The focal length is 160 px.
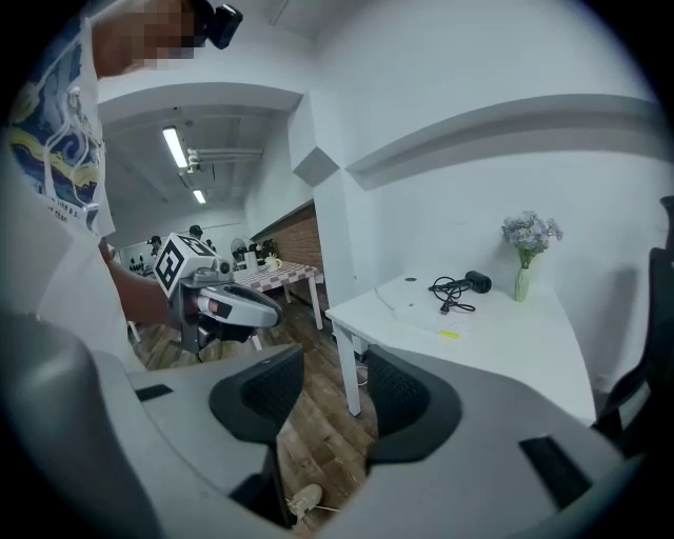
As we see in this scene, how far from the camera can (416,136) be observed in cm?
62.4

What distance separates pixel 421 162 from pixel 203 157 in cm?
354.4

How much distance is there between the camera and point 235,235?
4.89m

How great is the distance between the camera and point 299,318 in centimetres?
218.9

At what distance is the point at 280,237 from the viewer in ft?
9.93

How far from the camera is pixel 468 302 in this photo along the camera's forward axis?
1.677 feet

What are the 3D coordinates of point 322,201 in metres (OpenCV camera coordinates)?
(-0.113, -0.542, 1.264)

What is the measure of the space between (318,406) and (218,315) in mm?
1165

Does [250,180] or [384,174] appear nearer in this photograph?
[384,174]

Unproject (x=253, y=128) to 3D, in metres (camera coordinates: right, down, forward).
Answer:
(-1.547, -2.571, 2.206)

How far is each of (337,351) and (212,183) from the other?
5.43m

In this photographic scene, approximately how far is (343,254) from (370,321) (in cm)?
70.6

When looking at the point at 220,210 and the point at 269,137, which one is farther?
the point at 220,210

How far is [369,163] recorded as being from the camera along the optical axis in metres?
0.96

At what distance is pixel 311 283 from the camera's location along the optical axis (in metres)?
1.76

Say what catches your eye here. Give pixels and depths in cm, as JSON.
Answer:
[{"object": "dryer", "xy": [476, 280], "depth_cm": 56.9}]

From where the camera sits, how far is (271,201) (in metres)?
2.65

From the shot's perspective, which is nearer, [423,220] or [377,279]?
[423,220]
